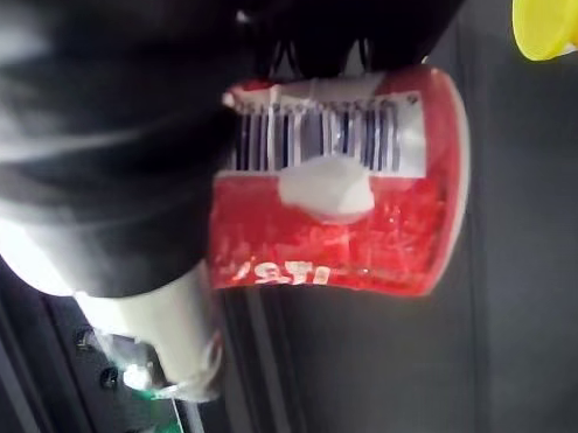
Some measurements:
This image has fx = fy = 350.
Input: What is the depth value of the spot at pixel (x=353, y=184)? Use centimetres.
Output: 8.5 centimetres.
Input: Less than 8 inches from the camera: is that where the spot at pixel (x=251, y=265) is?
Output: Yep.
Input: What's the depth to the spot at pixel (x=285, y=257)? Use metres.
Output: 0.089 metres.
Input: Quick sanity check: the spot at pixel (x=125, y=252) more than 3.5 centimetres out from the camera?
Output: Yep.
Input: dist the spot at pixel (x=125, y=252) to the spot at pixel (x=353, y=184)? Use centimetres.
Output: 5.2 centimetres.
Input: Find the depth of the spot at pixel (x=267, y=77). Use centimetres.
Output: 8.9 centimetres.
